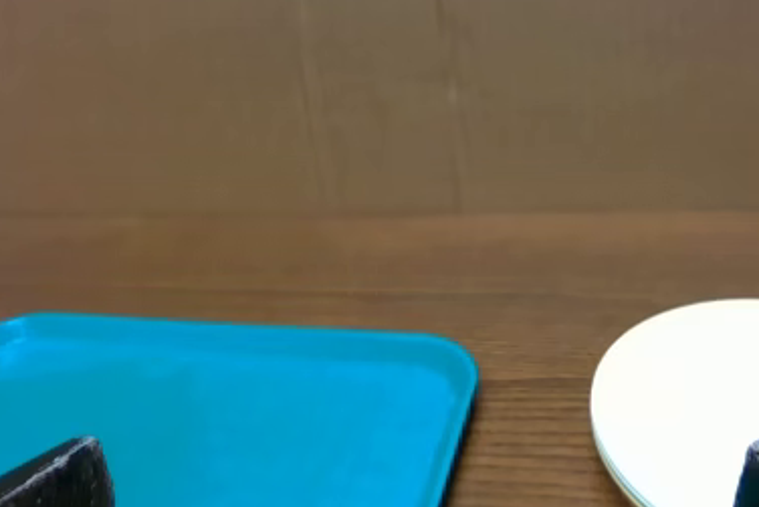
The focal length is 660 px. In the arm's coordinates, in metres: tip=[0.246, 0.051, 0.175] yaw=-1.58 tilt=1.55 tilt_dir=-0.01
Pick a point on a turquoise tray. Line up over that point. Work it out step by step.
Turquoise tray: at (275, 429)
Spot straight below the gripper: below the image
Error right in the image ≈ -0.111 m
Error up in the image ≈ 0.229 m
Image right, in the arm's axes = (cos(yaw), sin(yaw)) = (cos(-1.58), sin(-1.58)) = (-0.009, -1.000)
Image up, in the arm's axes = (-sin(yaw), cos(yaw)) = (1.000, -0.009)
Move = error right · image right + error up · image up = -0.111 · (-0.009, -1.000) + 0.229 · (1.000, -0.009) = (0.230, 0.109) m
Target = tip + move = (0.246, 0.051) + (0.230, 0.109) = (0.476, 0.160) m
Length of the move = √(0.230² + 0.109²) = 0.255 m
Lined up before the move (within 0.02 m)? 0.255 ≥ 0.02, so no
